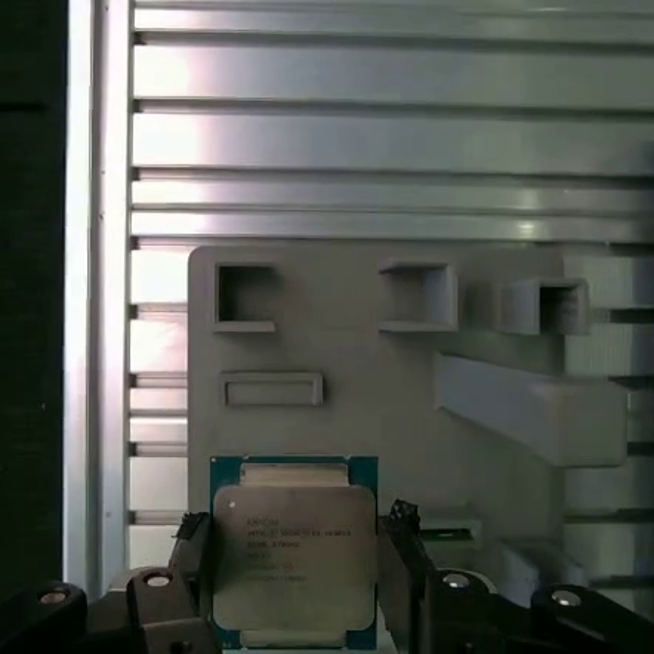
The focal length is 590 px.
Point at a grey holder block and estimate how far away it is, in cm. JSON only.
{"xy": [571, 420], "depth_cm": 19.7}
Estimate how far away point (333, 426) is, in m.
0.335
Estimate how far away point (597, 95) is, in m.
0.345
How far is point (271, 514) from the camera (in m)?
0.153
